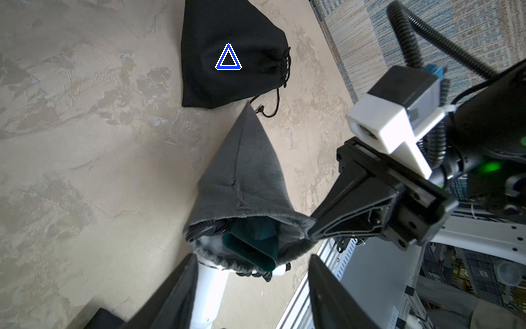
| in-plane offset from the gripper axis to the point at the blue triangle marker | left 4.2 cm and up 9.2 cm |
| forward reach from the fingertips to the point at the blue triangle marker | 27.2 cm |
